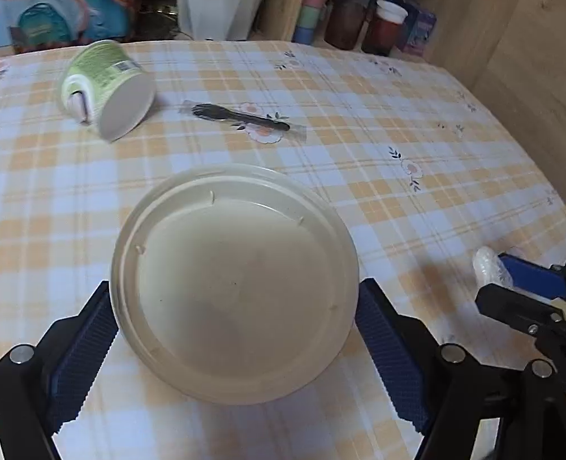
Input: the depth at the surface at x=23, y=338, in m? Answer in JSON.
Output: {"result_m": 0.171}
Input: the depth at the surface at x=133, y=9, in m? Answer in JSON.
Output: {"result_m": 0.392}
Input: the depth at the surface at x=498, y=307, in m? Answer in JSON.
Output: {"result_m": 0.160}
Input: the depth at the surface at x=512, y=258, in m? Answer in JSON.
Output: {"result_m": 0.195}
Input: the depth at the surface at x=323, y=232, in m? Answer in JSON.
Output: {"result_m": 0.134}
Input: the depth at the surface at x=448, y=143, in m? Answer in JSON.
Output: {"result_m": 0.446}
